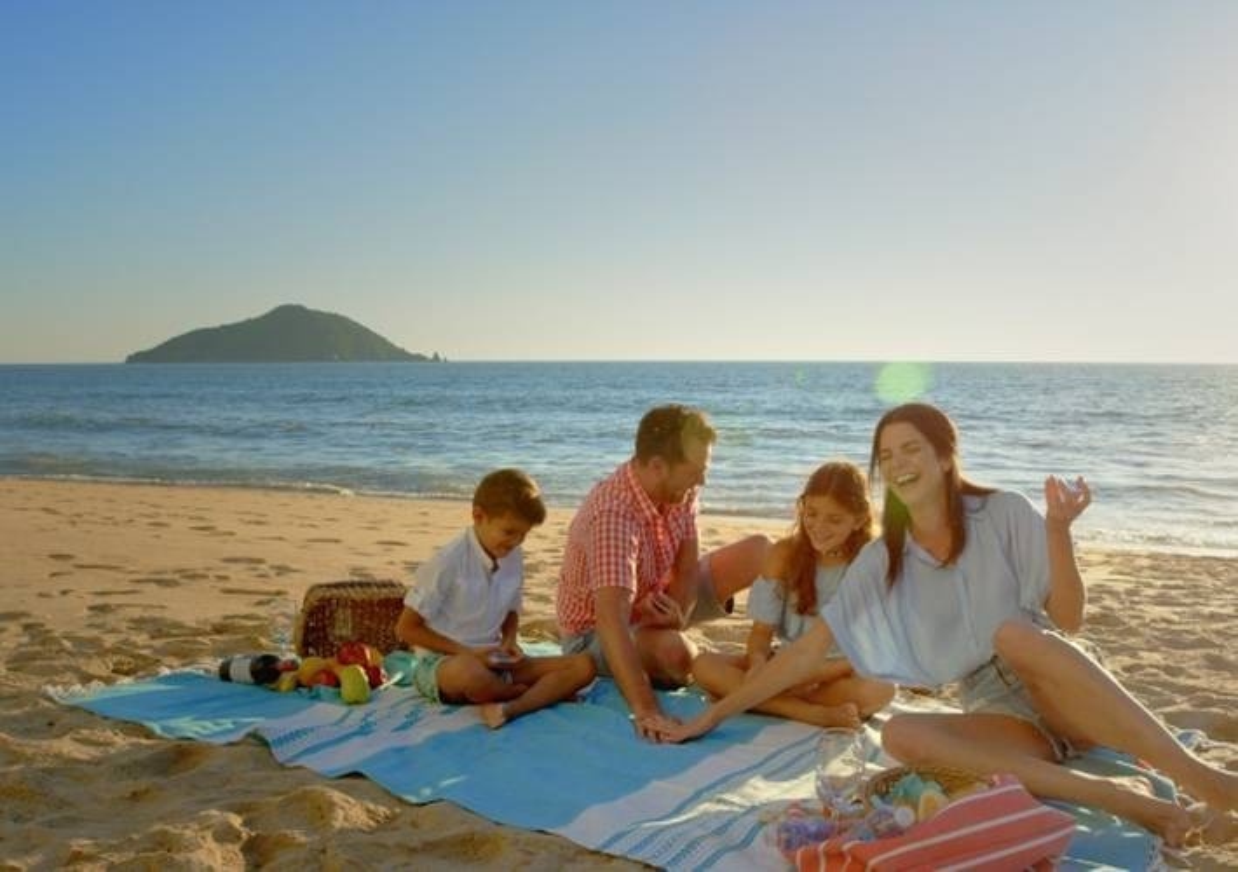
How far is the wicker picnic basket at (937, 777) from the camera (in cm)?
329.9
